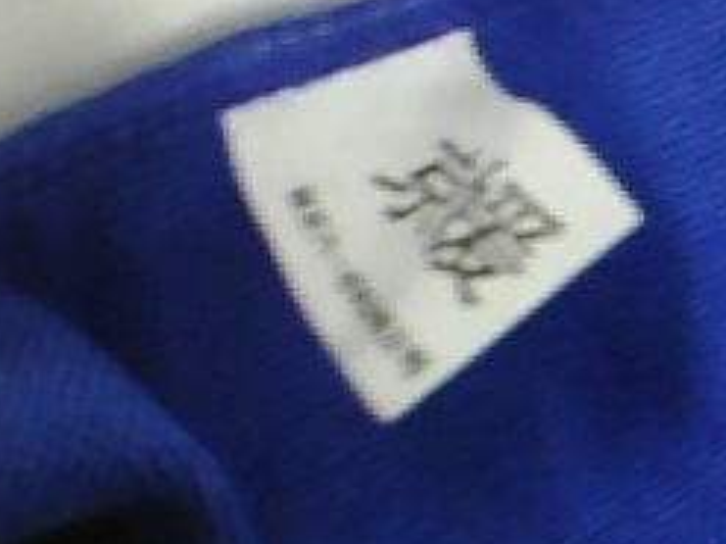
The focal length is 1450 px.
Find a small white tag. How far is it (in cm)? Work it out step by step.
Location: (421, 198)
Edge pixels: (287, 283), (525, 101)
Apparent size = √((525 − 287)² + (283 − 101)²) = 300 px
Physical size ≈ 2.5 cm
Depth = focal length × physical size / apparent size = 1450 × 2.5 / 300 = 12.1 cm
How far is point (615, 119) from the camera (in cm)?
13.8
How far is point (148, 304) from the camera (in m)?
0.12
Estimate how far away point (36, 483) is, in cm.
11.0
